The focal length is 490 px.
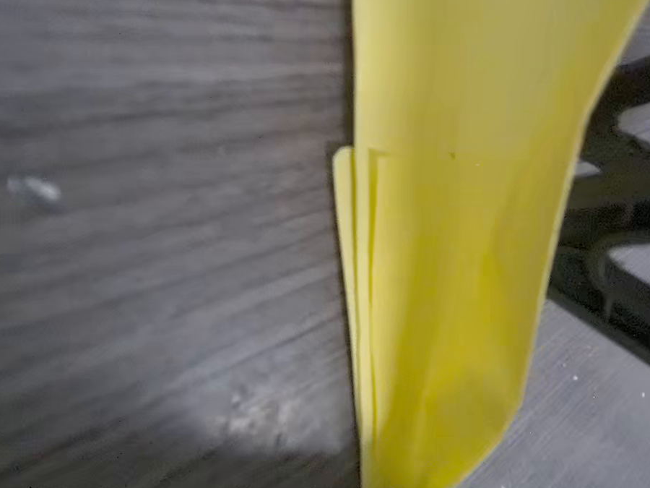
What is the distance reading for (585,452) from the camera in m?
0.15

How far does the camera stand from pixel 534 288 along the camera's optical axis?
82 millimetres

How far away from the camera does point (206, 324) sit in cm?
6.9

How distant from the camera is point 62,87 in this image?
5.7 centimetres

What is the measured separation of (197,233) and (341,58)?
0.03 metres

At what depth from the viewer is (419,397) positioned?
90mm

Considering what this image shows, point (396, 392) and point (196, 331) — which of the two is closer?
point (196, 331)

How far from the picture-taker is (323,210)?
0.08 metres

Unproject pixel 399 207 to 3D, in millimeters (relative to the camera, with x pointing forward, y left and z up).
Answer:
(83, -13, 6)

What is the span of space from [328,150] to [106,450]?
48 mm

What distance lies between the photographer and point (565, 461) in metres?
0.14

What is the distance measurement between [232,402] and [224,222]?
2.5 cm

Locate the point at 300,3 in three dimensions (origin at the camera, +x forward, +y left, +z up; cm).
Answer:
(7.1, 0.3, 3.2)

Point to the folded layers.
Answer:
(463, 151)

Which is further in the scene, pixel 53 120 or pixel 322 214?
pixel 322 214

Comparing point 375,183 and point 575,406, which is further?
point 575,406

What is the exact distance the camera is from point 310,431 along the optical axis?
8.2cm
